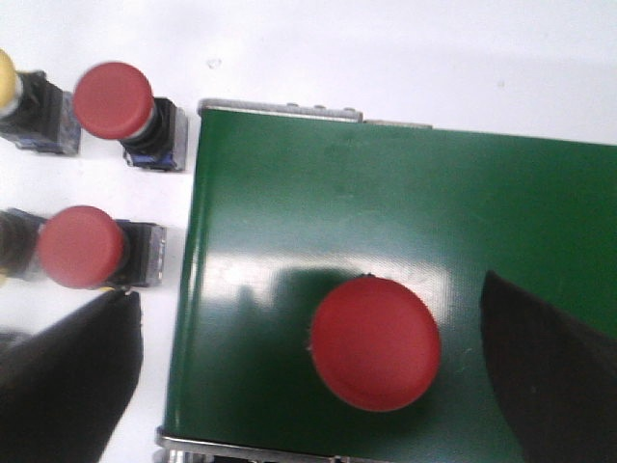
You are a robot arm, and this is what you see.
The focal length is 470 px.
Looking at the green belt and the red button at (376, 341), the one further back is the green belt.
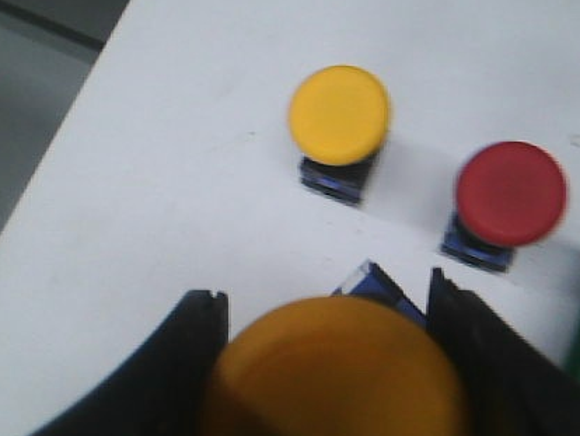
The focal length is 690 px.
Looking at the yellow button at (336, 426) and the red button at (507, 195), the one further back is the red button.
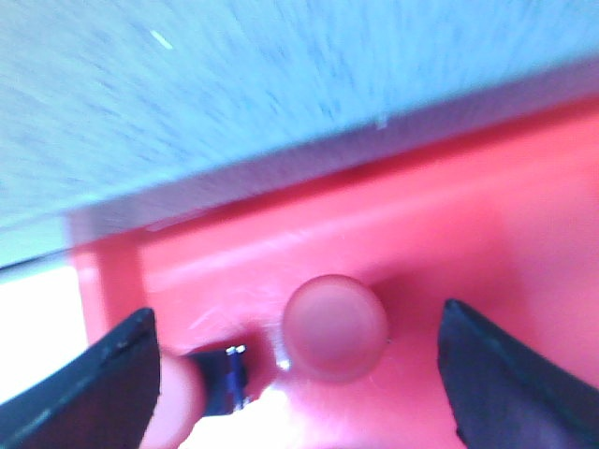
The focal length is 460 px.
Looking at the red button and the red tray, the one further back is the red tray.
